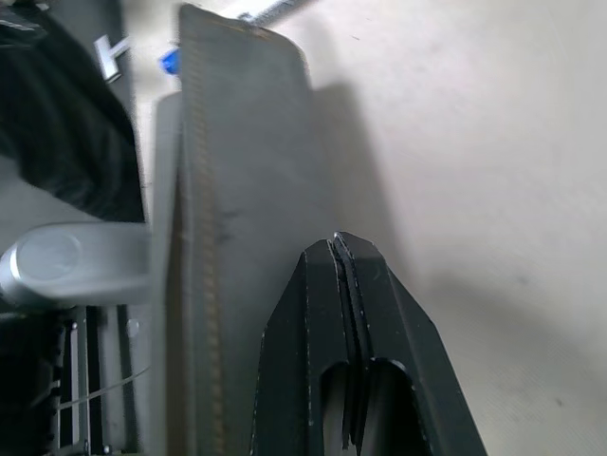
Q1. Which one is deeper in the image, point (x=362, y=140) or point (x=495, y=245)?
A1. point (x=362, y=140)

Q2. Distance of point (x=470, y=330) from the lens (centimeters)? Just the number.
A2. 11.2

Q3. I want to know how far point (x=219, y=117) is from the camera. [centimeters] Just the number.
A3. 11.0

Q4. Distance of point (x=469, y=124) from the lens (centimeters)? Just the number.
A4. 13.4

Q5. What distance separates point (x=495, y=245) from point (x=470, y=330) (centimeters)? Just the number.
A5. 2.8

Q6. Depth check: is point (x=303, y=327) in front of point (x=588, y=416) from the camera's point of view?
A6. Yes

